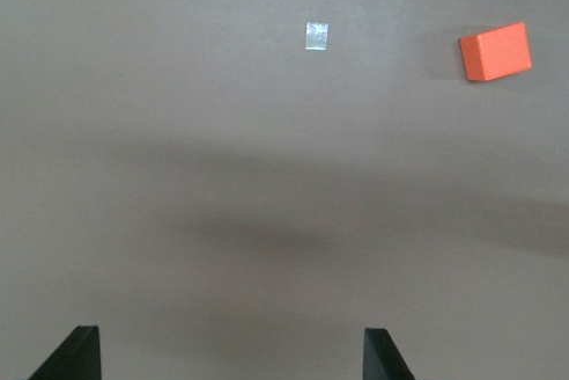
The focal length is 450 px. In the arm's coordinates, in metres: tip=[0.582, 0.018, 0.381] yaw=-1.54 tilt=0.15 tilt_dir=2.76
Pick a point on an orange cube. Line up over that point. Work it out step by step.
Orange cube: pixel (497, 52)
Where the gripper would land: (272, 147)
Error right in the picture ≈ 0.238 m
Error up in the picture ≈ 0.105 m
Picture right, in the arm's axes = (cos(yaw), sin(yaw)) = (cos(-1.54), sin(-1.54)) = (0.031, -1.000)
Picture up, in the arm's axes = (-sin(yaw), cos(yaw)) = (1.000, 0.031)
Move = error right × picture right + error up × picture up = 0.238 × (0.031, -1.000) + 0.105 × (1.000, 0.031) = (0.112, -0.235) m
New position = tip + move = (0.582, 0.018) + (0.112, -0.235) = (0.694, -0.217) m
Length of the move = √(0.112² + (-0.235)²) = 0.260 m
Lined up to begin with (within 0.02 m)? 0.260 ≥ 0.02, so no
